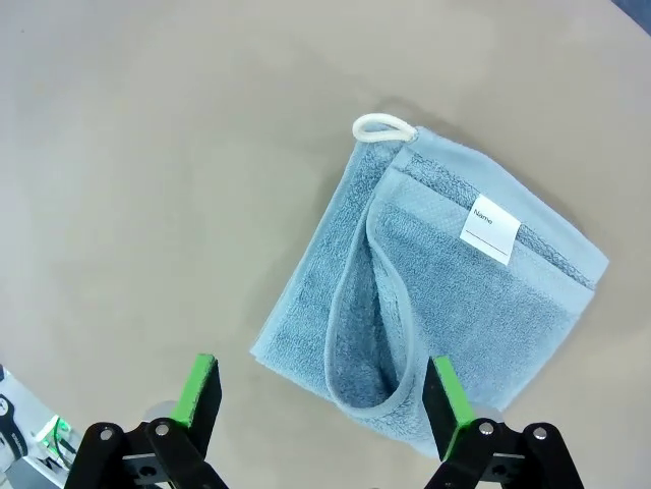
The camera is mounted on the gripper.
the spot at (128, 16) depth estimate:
0.200 meters
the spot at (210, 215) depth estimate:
0.232 meters
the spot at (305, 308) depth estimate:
0.223 meters
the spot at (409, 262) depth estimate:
0.203 meters
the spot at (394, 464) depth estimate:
0.269 meters
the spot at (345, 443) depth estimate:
0.269 meters
